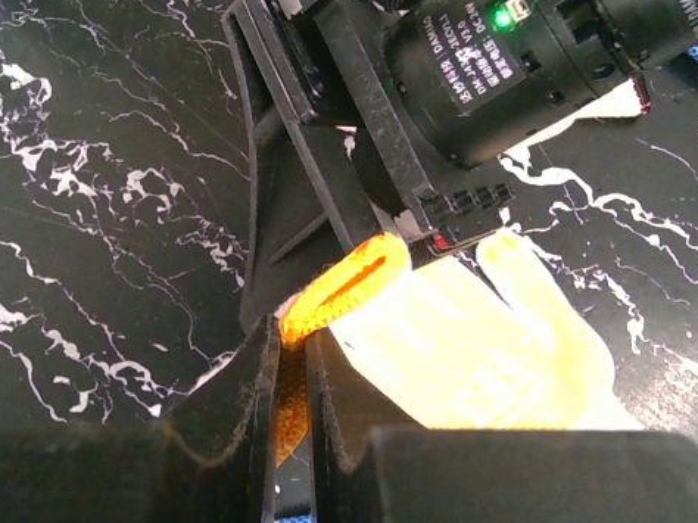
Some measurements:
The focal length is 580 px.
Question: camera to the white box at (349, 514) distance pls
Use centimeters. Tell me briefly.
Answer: There isn't a white box in this view.

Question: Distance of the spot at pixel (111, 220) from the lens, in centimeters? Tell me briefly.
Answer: Depth: 38.5cm.

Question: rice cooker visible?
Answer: No.

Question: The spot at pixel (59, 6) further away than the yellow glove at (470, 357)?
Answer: Yes.

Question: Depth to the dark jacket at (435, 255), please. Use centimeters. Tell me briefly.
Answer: I can't find the dark jacket in this picture.

